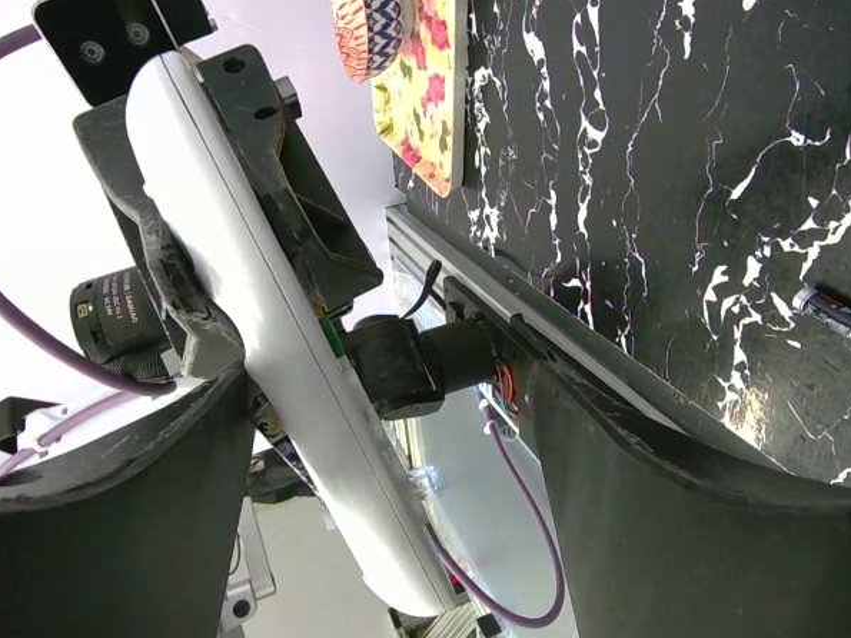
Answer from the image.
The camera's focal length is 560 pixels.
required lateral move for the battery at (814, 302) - right
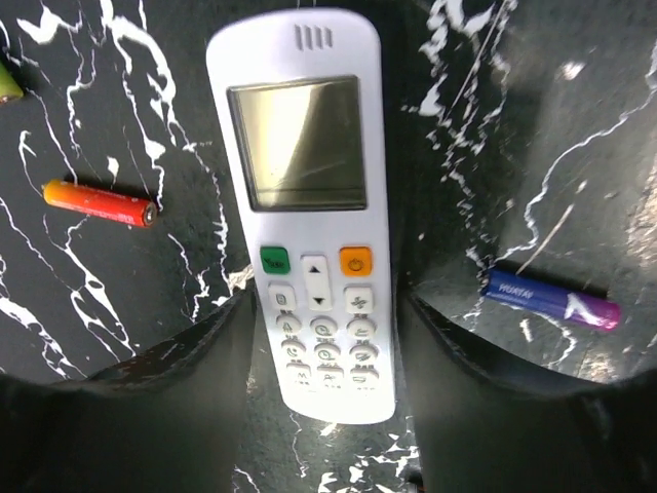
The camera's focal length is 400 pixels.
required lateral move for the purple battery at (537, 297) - right
